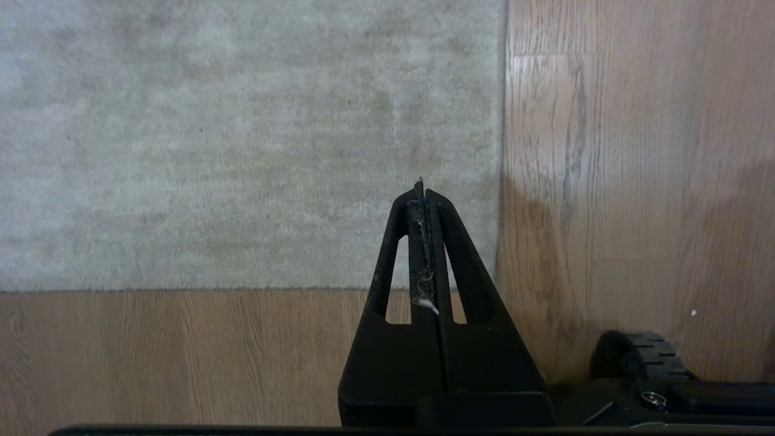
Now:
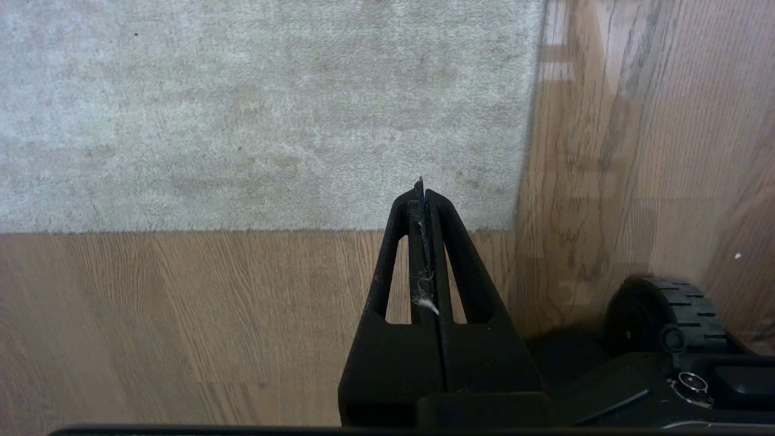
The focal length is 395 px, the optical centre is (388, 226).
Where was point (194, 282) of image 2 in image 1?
[211, 339]
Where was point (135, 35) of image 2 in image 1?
[200, 131]
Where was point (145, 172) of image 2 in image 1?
[187, 235]
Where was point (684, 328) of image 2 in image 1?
[649, 366]
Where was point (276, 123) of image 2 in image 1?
[299, 196]
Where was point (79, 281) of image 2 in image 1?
[105, 338]
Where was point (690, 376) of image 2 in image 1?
[651, 395]
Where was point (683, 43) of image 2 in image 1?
[608, 139]
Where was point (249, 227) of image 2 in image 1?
[268, 285]
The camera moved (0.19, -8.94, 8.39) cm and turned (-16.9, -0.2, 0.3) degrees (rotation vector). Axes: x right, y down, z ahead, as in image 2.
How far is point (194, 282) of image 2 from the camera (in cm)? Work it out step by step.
In image 1: (211, 339)
Lens distortion: small
With the camera's turn undone = (211, 339) rotated by (16.9, 0.2, -0.3) degrees = (220, 220)
Disparity in y = 220 − 282 = -62 px
Pixels from centre = 220 − 226 = -6 px
Depth = (focal length × move down − pixels from centre × move ahead) ÷ disparity = (395 × (-8.94) − (-6) × 8.39) ÷ (-62) = (-3531.3 − (-50.34)) ÷ (-62) = -3480.96 ÷ (-62) = 56.1 cm
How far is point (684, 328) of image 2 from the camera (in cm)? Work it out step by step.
In image 1: (649, 366)
Lens distortion: small
With the camera's turn undone = (649, 366) rotated by (16.9, 0.2, -0.3) degrees = (637, 243)
Disparity in y = 243 − 328 = -85 px
Pixels from centre = 243 − 226 = 17 px
Depth = (focal length × move down − pixels from centre × move ahead) ÷ disparity = (395 × (-8.94) − 17 × 8.39) ÷ (-85) = (-3531.3 − 142.63) ÷ (-85) = -3673.93 ÷ (-85) = 43.2 cm
